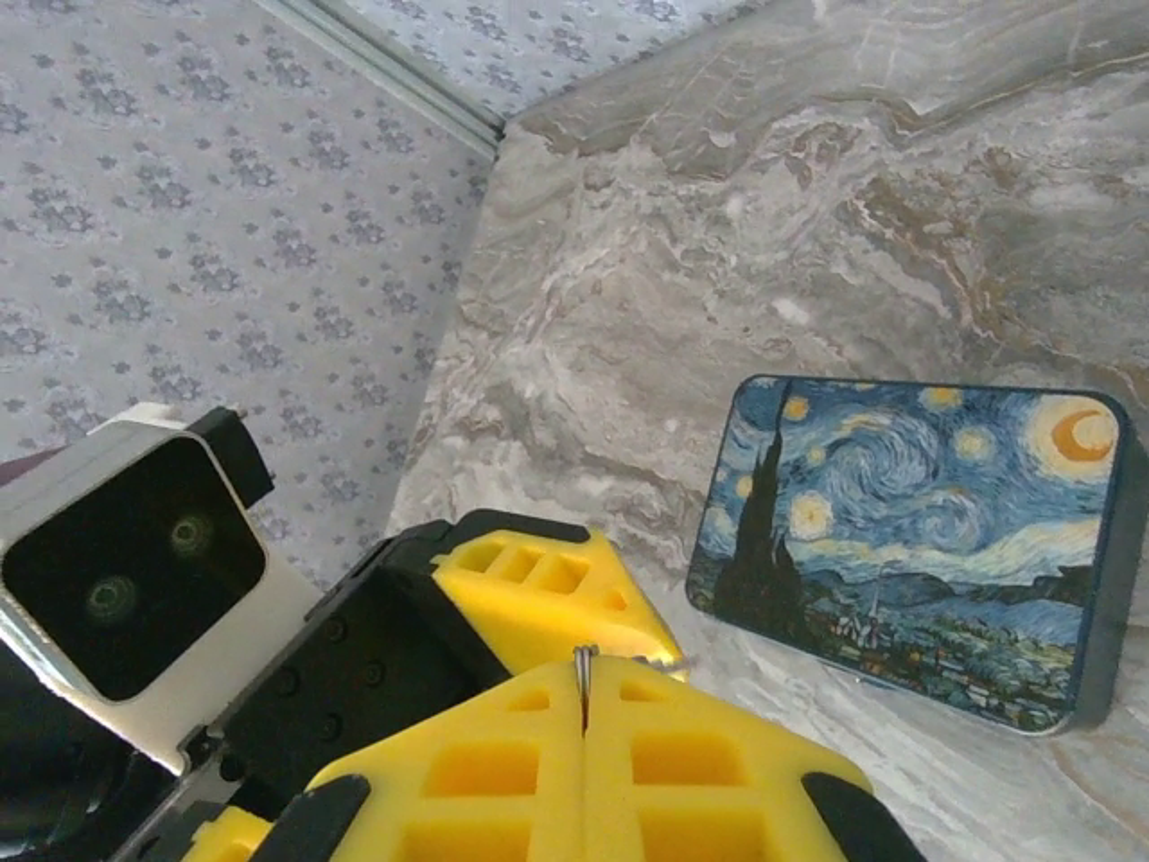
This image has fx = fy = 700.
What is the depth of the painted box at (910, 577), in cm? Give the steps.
Real size ≈ 12.7 cm
Edges: (889, 684), (950, 386)
Size in the image = sqrt((950 - 889)^2 + (684 - 386)^2) = 304 px
Depth = focal length * real size / size in the image = 700 * 12.7 / 304 = 29.2 cm
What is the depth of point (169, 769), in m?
0.13
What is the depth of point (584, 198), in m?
0.66
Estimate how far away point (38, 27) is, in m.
0.58
